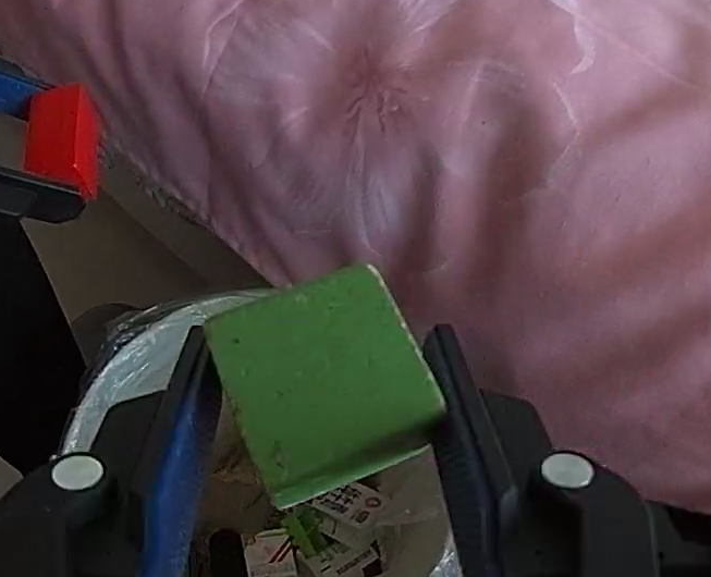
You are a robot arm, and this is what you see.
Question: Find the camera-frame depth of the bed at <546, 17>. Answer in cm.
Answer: about 21.9cm

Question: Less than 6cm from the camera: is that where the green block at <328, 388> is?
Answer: nope

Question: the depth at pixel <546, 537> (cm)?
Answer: about 7.7cm

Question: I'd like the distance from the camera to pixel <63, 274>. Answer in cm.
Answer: about 74.6cm

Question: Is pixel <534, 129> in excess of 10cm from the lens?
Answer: yep

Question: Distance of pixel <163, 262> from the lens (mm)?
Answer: about 760mm

